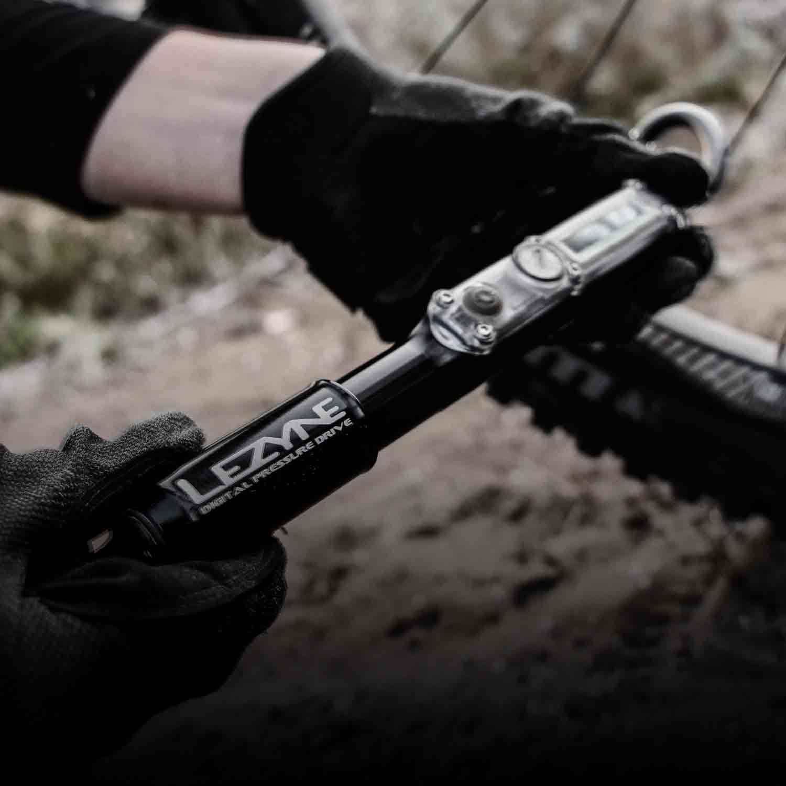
Depth to the black glove located at (435, 180), please. Use a full sentence. Answer: The range from the camera to the black glove located at (435, 180) is 0.47 m.
Estimate how far from the lens the gauge display screen located at (603, 227) is. Use a full sentence. Answer: Relative to the camera, the gauge display screen located at (603, 227) sits at a depth of 0.43 m.
Which of the two, the spot at pixel (734, 446) or the spot at pixel (200, 659), is further from the camera? Use a full sentence. Answer: Between the spot at pixel (200, 659) and the spot at pixel (734, 446), the one that lies farther from the camera is the spot at pixel (734, 446).
Estimate how far from the lens the spot at pixel (484, 329) is. Use a full sentence. Answer: From the viewpoint of this photo, the spot at pixel (484, 329) is 0.40 m away.
